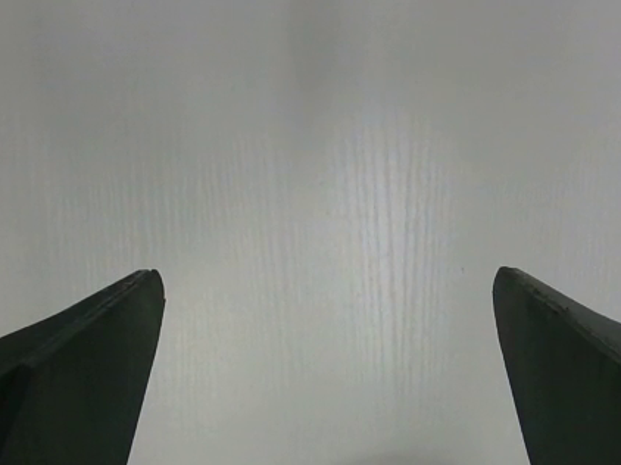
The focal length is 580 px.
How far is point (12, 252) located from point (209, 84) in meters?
0.127

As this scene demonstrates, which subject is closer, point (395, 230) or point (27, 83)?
point (27, 83)

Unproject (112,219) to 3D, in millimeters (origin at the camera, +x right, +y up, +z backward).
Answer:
(-99, 7, -290)

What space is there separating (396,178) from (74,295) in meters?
0.180

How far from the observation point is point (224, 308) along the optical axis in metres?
0.314

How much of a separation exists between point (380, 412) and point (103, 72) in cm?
24.7

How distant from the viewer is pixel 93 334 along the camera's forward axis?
0.108 meters

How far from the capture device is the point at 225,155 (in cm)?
29.5

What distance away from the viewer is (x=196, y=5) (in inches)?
10.82

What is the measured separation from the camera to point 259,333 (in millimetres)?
322

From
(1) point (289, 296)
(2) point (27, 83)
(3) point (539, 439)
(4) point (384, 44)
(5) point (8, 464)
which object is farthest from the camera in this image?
(1) point (289, 296)

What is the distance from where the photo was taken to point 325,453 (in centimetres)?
35.1

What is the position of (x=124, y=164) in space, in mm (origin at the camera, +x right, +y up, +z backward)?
(-92, 34, -285)

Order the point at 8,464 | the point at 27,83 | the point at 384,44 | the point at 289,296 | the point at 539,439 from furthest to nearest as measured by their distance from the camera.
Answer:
the point at 289,296
the point at 384,44
the point at 27,83
the point at 539,439
the point at 8,464

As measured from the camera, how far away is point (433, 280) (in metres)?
0.338

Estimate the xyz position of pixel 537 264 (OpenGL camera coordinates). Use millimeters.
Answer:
(141, -19, -353)

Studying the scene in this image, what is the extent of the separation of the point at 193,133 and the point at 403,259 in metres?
0.137

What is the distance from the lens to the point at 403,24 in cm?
29.9

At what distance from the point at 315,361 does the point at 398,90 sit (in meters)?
0.159

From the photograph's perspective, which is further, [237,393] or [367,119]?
[237,393]

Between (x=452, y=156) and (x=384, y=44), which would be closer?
(x=384, y=44)

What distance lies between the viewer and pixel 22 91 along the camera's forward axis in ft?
0.878

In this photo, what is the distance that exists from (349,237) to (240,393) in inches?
4.23
